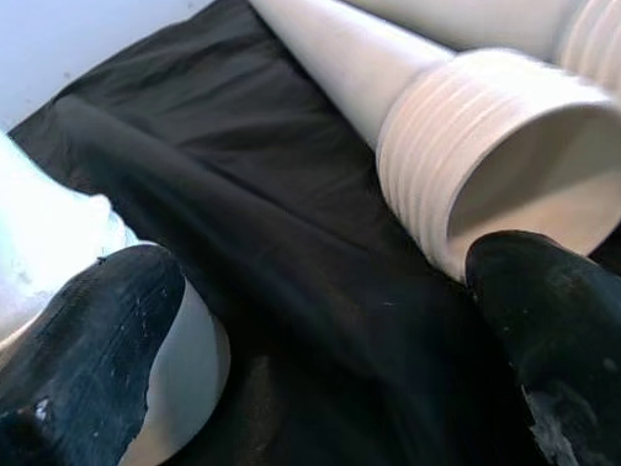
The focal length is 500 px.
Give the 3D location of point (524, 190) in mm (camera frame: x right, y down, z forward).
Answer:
(46, -9, 109)

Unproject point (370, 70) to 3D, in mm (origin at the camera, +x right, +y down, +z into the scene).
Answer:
(17, -47, 144)

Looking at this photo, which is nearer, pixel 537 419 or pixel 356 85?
pixel 537 419

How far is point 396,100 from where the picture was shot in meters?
0.119

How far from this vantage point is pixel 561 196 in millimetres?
105

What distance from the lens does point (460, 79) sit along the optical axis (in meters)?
0.101

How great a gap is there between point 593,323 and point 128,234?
0.324 ft

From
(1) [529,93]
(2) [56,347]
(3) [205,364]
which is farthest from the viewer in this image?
(3) [205,364]

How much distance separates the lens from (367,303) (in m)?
0.112

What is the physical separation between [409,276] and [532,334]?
1.57 inches

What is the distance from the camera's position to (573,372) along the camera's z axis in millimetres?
72

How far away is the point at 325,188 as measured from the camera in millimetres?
163

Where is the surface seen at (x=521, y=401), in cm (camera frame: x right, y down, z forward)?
(3.8, 3.1, 9.3)

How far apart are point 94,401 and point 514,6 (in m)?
0.135

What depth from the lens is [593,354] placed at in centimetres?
7.0

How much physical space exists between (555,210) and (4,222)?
0.376 feet

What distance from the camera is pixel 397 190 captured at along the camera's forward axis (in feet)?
0.355

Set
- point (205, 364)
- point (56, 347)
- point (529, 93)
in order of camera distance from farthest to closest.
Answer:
point (205, 364) → point (529, 93) → point (56, 347)

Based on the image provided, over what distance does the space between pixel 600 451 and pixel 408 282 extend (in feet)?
0.171

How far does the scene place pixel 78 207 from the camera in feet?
0.369

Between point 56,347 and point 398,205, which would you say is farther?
point 398,205

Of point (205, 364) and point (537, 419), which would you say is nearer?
point (537, 419)

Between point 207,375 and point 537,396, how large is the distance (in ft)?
0.248
